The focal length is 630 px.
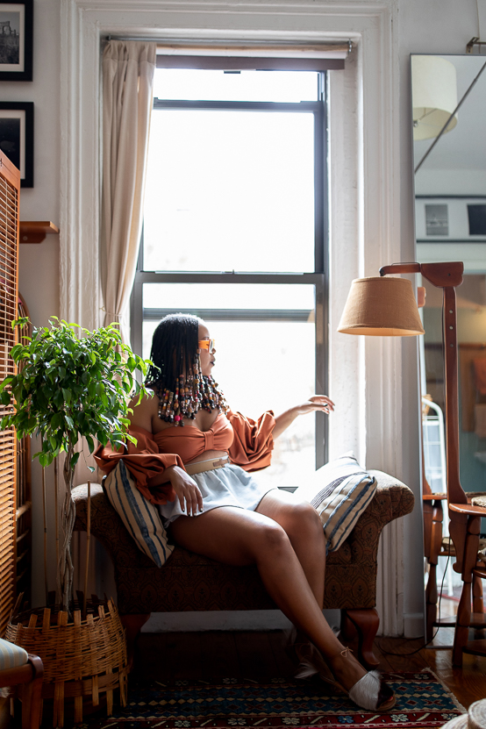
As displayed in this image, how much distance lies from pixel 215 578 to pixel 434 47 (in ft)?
8.69

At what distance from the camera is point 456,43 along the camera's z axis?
122 inches

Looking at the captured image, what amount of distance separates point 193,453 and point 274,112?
6.05 feet

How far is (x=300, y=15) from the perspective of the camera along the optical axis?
3034 mm

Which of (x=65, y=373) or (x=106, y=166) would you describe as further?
(x=106, y=166)

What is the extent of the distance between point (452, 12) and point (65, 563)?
305cm

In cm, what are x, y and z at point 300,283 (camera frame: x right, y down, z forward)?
(29, -41, 324)

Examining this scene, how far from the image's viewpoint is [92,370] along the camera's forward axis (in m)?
2.06

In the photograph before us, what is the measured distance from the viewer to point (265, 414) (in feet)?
9.63

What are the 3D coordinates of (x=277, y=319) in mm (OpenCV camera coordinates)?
(176, -228, 3238)

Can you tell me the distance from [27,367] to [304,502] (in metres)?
1.14

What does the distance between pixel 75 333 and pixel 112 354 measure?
2.92 feet

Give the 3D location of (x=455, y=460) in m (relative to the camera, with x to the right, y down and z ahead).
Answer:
(0.89, 0.41, 2.69)

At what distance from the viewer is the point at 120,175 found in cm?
297

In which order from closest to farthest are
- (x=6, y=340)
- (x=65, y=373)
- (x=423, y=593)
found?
(x=65, y=373), (x=6, y=340), (x=423, y=593)

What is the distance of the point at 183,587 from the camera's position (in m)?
2.37

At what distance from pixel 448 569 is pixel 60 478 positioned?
73.5 inches

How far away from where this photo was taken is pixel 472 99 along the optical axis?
2.98m

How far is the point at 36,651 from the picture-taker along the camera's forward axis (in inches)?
79.5

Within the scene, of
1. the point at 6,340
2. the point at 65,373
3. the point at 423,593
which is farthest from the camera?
the point at 423,593

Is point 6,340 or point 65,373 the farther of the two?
point 6,340

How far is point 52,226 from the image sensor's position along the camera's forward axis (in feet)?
9.20
